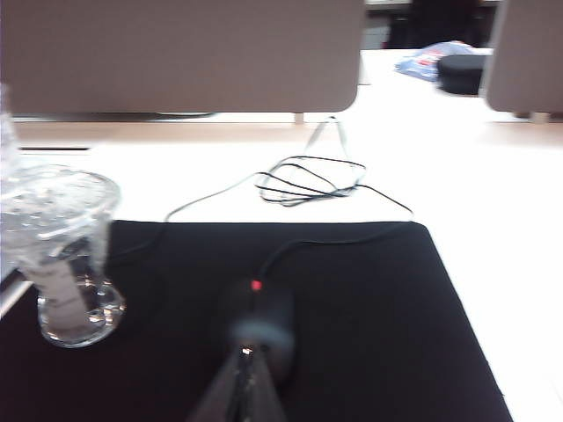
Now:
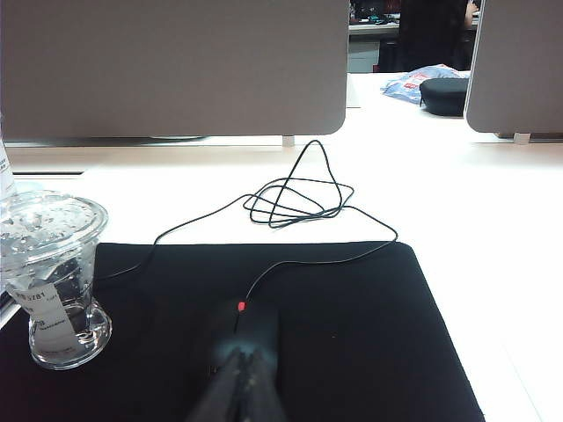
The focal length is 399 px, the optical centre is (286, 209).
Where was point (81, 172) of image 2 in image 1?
[88, 148]
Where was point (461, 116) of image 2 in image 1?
[476, 94]
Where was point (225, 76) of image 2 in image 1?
[235, 50]
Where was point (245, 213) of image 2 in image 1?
[257, 191]
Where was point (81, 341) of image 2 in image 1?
[92, 319]
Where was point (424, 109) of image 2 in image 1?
[438, 87]
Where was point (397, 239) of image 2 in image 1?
[412, 219]
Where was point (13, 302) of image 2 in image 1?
[23, 279]
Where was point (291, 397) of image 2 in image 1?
[308, 378]
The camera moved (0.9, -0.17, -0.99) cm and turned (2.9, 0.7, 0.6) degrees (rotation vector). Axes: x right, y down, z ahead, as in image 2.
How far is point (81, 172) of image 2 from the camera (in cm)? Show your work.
In image 1: (88, 148)
Lens distortion: small
Corrected for the turn = (88, 148) rotated by (-2.9, -0.7, -0.6) degrees = (83, 170)
Disparity in x = 83 - 81 = 2 px, too small to triangulate
Depth by eye ≈ 64.5 cm
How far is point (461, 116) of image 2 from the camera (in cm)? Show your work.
In image 1: (476, 94)
Lens distortion: small
Corrected for the turn = (476, 94) rotated by (-2.9, -0.7, -0.6) degrees = (467, 114)
Disparity in x = 467 - 461 = 6 px, too small to triangulate
Depth by eye ≈ 84.9 cm
